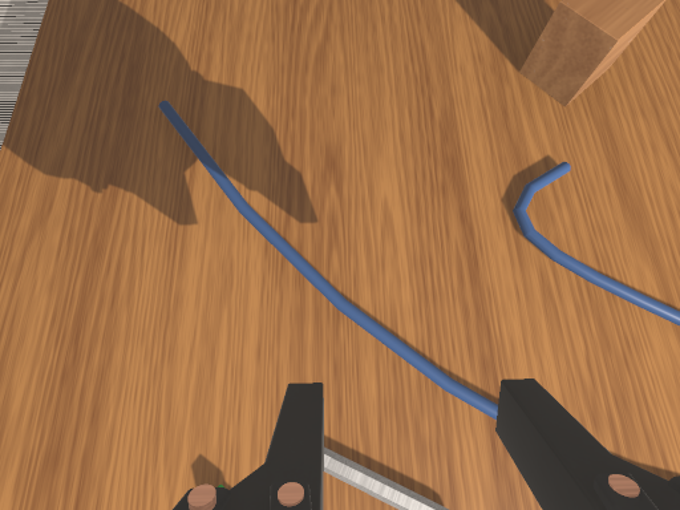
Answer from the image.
- Depth estimate for the spot at (563, 207), please. Report lengths in centimeters. Write numbers in words.
- Twenty-one centimetres.
- Looking at this photo, what's the depth of the spot at (357, 364)? Report lengths in centimeters. Write numbers in words.
- Eighteen centimetres.
- distance camera the block at pixel (583, 43)
Report lengths in centimeters. Write numbers in words.
- Twenty centimetres.
- If you measured straight from the block at pixel (583, 43) to the spot at (110, 299) with a ruler, what would you get? Report lengths in centimeters. Write numbers in words.
- Twenty-seven centimetres.
- Is it more than 9 centimetres from the camera to the spot at (110, 299)? Write 1 for yes and 0 for no.
- 1
- What distance is there between the spot at (531, 312) and the spot at (254, 165)? Report lengths in centimeters. Write numbers in words.
- Sixteen centimetres.
